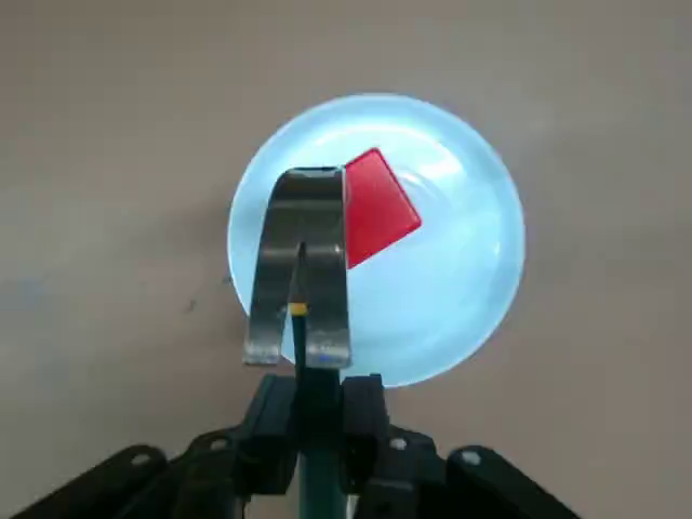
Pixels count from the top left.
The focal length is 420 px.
What is the direct line distance between the small red wooden cube at pixel column 377, row 209 and the round pale-blue plate at pixel column 460, row 293, in cm?
=> 9 cm
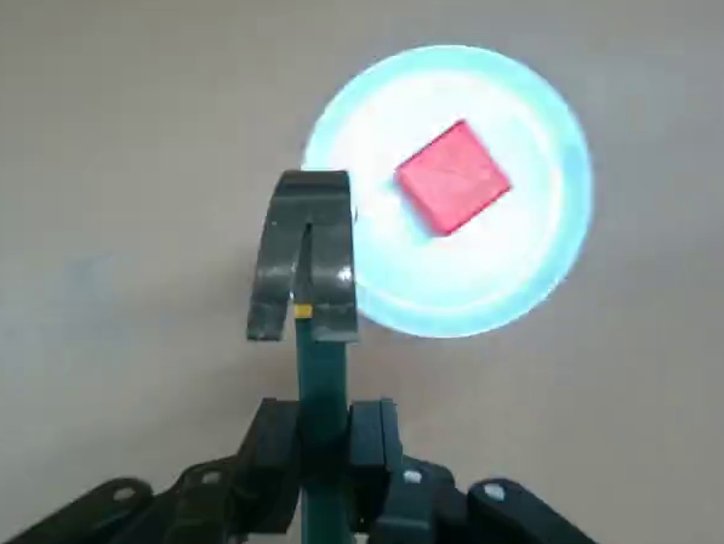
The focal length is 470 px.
What is the direct line distance between the dark-green-handled metal hammer at pixel column 324, row 385 and the small red wooden cube at pixel column 454, row 179, in cm?
=> 18 cm
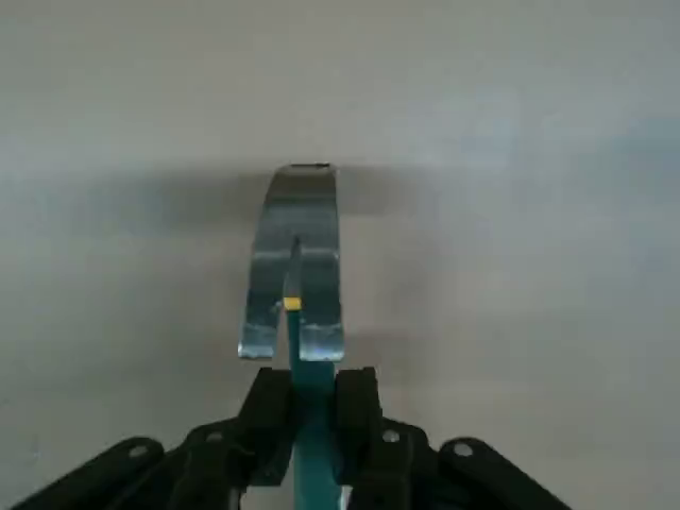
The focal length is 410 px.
What is the direct line distance between the point at column 527, row 401 and the point at column 362, row 73, in cm?
=> 18 cm
